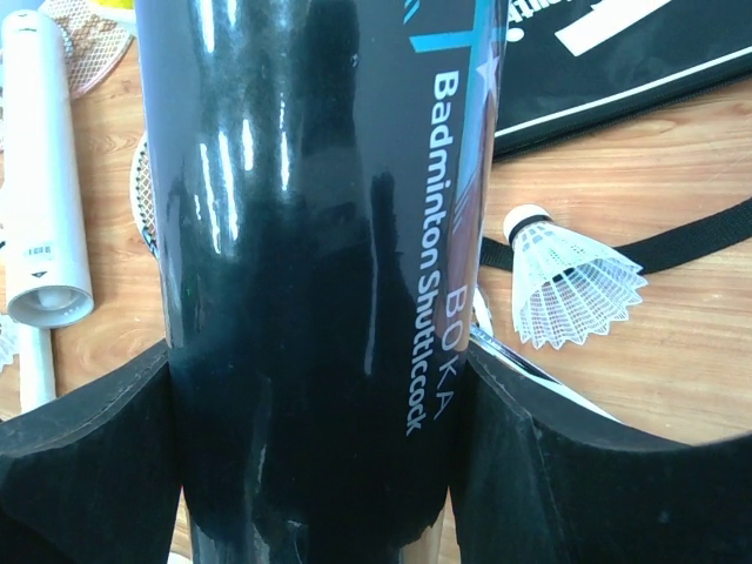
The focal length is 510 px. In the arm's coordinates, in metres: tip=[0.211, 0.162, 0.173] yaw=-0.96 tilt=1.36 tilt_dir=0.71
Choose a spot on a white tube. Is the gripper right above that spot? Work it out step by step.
White tube: pixel (48, 282)
Where the gripper would land: (295, 340)
Error right in the picture ≈ -0.280 m
Error up in the picture ≈ 0.124 m
Picture right, in the arm's axes = (cos(yaw), sin(yaw)) = (cos(-0.96), sin(-0.96)) = (0.574, -0.819)
Picture up, in the arm's axes = (-sin(yaw), cos(yaw)) = (0.819, 0.574)
Move = error right × picture right + error up × picture up = -0.280 × (0.574, -0.819) + 0.124 × (0.819, 0.574) = (-0.059, 0.300) m
Goal = tip + move = (0.211, 0.162) + (-0.059, 0.300) = (0.152, 0.462) m
Distance to move = √((-0.059)² + 0.300²) = 0.306 m
Lined up (within 0.02 m)? 0.306 ≥ 0.02, so no
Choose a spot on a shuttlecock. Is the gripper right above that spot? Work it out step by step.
Shuttlecock: pixel (575, 284)
Where the gripper would land: (295, 340)
Error right in the picture ≈ 0.087 m
Error up in the picture ≈ 0.067 m
Picture right, in the arm's axes = (cos(yaw), sin(yaw)) = (cos(-0.96), sin(-0.96)) = (0.574, -0.819)
Picture up, in the arm's axes = (-sin(yaw), cos(yaw)) = (0.819, 0.574)
Move = error right × picture right + error up × picture up = 0.087 × (0.574, -0.819) + 0.067 × (0.819, 0.574) = (0.105, -0.033) m
Goal = tip + move = (0.211, 0.162) + (0.105, -0.033) = (0.316, 0.129) m
Distance to move = √(0.105² + (-0.033)²) = 0.110 m
Lined up (within 0.02 m)? 0.110 ≥ 0.02, so no
